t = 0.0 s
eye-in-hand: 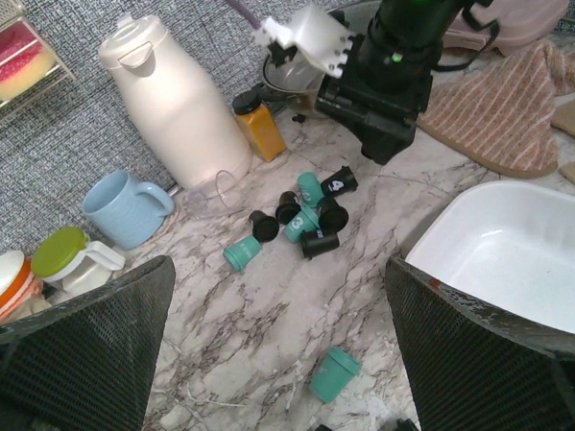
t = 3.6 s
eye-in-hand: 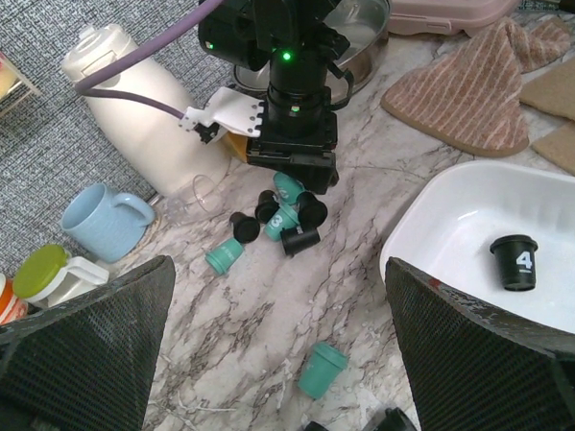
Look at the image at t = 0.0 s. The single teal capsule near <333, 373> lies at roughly 33.0 cm from the camera.
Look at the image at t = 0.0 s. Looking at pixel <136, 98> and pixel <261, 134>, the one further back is pixel <261, 134>.
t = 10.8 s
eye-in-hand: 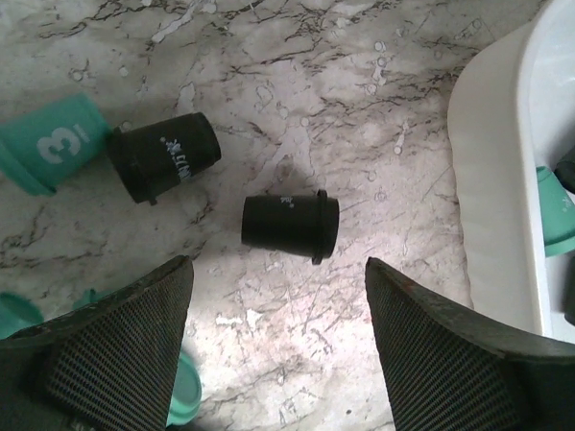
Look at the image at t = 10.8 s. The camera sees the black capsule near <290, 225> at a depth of 17.0 cm.
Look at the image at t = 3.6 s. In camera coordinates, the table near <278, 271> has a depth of 44.7 cm.
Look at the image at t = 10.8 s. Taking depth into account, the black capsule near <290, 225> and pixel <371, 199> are 5.9 cm apart.
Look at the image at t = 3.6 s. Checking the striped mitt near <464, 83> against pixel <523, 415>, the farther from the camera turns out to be the striped mitt near <464, 83>.
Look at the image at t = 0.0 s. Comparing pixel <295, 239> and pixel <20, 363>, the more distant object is pixel <295, 239>.
